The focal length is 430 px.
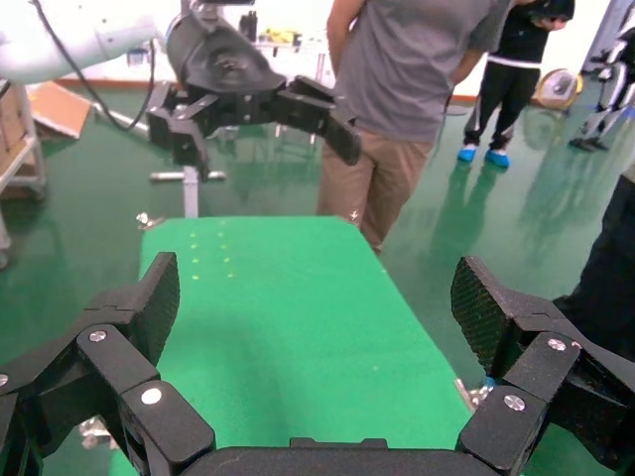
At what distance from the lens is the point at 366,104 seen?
1.137 m

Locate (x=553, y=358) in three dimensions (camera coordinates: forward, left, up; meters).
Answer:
(0.097, -0.051, -0.026)

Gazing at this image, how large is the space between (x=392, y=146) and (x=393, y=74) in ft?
0.646

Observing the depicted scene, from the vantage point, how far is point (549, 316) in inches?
4.59

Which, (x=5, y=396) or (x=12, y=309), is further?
(x=12, y=309)

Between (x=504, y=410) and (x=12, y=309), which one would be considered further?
(x=12, y=309)

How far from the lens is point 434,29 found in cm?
100.9

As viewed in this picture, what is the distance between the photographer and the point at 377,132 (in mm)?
1175

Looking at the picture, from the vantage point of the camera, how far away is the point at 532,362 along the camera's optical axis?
0.095 m

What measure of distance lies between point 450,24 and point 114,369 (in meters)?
1.113

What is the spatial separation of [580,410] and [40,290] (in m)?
1.756

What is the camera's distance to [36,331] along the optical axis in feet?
4.389

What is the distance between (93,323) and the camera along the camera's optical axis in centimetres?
10.3

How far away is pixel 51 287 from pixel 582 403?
1.751 meters

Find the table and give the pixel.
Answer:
(285, 298)

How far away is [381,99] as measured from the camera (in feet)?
3.648

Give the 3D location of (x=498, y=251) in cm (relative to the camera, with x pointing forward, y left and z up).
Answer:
(207.8, -84.4, -6.3)
